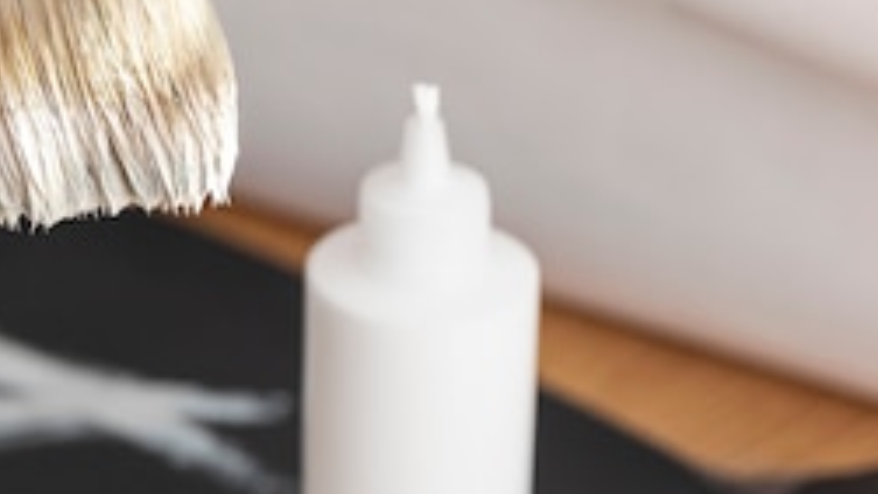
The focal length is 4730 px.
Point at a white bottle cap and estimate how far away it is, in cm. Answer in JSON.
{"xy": [425, 204], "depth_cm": 102.1}
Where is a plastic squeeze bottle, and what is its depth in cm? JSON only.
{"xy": [418, 481], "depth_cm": 102.6}
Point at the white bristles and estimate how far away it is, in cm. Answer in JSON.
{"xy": [64, 89], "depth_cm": 90.0}
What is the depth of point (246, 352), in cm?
122.1
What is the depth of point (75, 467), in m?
1.168
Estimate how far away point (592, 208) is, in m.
1.220
